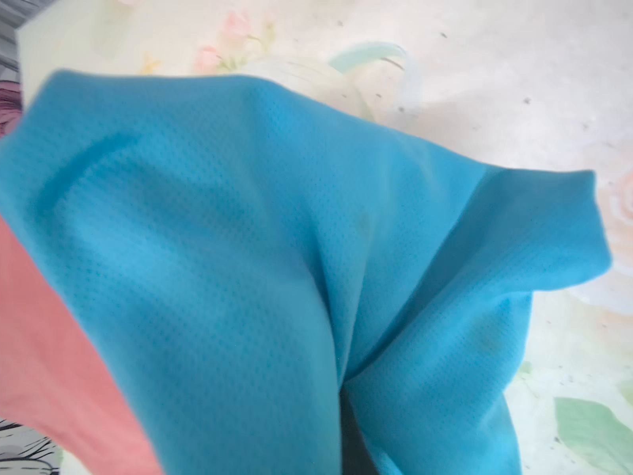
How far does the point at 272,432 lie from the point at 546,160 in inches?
7.90

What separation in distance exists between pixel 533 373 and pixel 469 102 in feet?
0.536

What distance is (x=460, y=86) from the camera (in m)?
0.177

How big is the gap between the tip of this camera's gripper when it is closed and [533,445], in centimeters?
16.9

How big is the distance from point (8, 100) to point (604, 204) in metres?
0.626

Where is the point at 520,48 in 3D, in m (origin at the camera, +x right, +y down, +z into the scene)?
(0.127, -0.110, 0.167)

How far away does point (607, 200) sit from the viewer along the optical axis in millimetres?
157

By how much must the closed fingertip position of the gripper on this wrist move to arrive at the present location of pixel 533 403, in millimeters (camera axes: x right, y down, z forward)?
(135, 46, 74)

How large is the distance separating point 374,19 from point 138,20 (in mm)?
239

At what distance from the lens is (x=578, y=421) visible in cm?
16.4

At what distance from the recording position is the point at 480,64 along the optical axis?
173 millimetres

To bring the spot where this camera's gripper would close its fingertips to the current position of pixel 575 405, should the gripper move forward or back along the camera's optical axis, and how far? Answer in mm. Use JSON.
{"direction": "forward", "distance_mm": 68}

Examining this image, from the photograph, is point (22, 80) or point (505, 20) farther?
point (22, 80)

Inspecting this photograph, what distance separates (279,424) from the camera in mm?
57

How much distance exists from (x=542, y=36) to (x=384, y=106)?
97mm

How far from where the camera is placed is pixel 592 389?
16.1 cm

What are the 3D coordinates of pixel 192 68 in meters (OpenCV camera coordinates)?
(-0.115, -0.146, 0.238)

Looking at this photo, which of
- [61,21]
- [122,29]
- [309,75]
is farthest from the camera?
[61,21]

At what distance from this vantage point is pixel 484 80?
17.2 centimetres

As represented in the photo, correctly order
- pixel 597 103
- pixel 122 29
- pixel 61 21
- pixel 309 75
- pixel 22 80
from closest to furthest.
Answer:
pixel 597 103, pixel 309 75, pixel 122 29, pixel 61 21, pixel 22 80

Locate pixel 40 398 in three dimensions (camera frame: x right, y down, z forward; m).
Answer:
(-0.245, 0.133, 0.232)

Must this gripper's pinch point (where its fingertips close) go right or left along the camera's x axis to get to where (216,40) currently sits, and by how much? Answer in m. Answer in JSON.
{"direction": "left", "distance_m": 0.086}

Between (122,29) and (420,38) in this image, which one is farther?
(122,29)

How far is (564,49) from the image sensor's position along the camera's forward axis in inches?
6.32

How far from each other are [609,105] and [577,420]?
0.559 feet

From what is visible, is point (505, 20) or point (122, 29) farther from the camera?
point (122, 29)

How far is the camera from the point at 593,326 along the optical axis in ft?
0.526
